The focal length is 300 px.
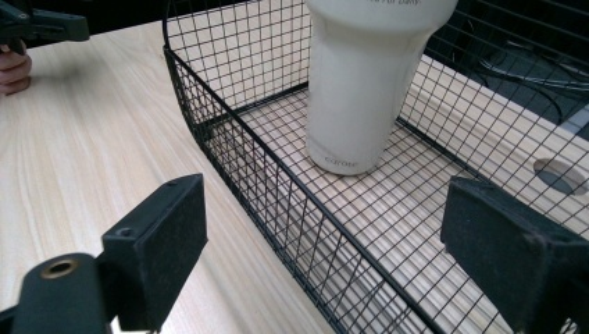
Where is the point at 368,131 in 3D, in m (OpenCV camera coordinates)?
(0.061, -0.028, 0.245)

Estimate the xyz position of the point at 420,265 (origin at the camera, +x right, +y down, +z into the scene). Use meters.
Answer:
(0.099, 0.077, 0.236)

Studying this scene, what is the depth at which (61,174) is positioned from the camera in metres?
0.283

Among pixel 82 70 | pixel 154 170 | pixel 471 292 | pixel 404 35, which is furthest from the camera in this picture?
pixel 82 70

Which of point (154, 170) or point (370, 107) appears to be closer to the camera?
point (370, 107)

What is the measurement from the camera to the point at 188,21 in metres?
0.512

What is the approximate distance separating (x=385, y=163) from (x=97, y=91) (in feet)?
1.154

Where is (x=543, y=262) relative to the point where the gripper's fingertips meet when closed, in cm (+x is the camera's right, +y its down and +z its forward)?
(4.1, 1.3, -5.2)

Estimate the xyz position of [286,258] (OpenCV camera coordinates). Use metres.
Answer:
(-0.005, 0.070, 0.231)

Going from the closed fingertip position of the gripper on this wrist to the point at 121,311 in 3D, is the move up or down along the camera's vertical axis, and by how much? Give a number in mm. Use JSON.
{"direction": "down", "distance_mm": 25}

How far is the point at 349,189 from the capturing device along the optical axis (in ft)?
0.937

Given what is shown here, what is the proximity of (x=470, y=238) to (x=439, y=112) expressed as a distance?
0.321 meters

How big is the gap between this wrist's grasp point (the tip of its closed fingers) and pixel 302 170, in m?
0.184

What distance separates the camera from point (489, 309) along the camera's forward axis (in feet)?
0.707

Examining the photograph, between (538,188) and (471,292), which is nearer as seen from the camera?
(471,292)

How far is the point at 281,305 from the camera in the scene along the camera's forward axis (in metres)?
0.215

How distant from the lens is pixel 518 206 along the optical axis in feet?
0.242

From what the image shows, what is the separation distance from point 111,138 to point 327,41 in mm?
250

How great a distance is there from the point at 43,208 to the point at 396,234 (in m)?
0.303

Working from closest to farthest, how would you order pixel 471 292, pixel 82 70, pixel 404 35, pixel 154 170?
1. pixel 404 35
2. pixel 471 292
3. pixel 154 170
4. pixel 82 70

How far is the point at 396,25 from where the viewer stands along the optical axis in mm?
171

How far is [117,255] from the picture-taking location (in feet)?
0.200

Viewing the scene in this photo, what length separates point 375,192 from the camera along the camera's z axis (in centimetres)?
28.5

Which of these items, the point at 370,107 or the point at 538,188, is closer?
the point at 370,107

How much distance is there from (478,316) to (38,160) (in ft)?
1.327

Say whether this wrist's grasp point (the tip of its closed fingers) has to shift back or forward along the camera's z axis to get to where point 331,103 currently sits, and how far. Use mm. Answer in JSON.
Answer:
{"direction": "forward", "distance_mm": 119}

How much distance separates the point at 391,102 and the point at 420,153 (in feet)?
0.382
